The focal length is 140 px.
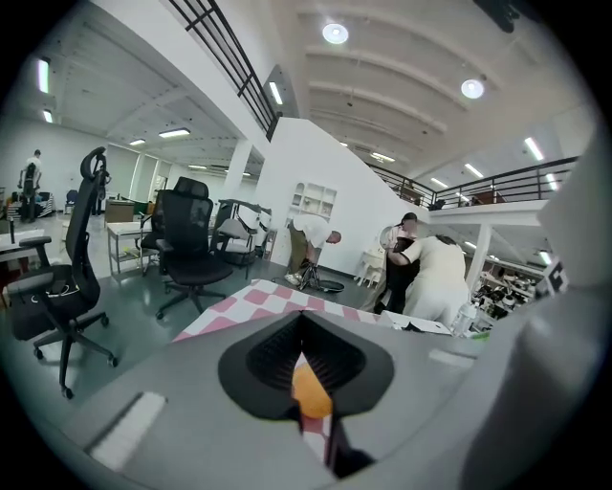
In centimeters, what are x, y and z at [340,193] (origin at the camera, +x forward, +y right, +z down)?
(311.6, 89.4, -110.5)

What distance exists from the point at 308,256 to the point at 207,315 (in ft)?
6.63

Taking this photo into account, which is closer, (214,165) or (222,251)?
(222,251)

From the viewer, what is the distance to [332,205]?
123.16 inches

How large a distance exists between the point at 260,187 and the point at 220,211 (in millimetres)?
1501

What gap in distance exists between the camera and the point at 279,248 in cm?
293.3

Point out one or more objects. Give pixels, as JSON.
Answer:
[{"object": "orange fruit", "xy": [312, 390]}]

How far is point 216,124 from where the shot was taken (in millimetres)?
2288

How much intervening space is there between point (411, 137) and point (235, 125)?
21.959 ft

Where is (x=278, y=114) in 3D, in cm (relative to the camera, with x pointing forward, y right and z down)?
(323.1, -64.0, -360.6)

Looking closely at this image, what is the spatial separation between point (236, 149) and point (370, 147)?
260.40 inches

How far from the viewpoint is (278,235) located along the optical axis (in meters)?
2.91

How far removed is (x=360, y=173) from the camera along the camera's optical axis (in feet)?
9.96

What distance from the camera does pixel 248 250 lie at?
1.95 meters

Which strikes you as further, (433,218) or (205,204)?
(433,218)

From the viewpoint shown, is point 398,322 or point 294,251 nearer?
point 398,322

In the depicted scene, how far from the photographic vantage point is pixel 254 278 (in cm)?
208.3

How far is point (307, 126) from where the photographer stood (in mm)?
3021
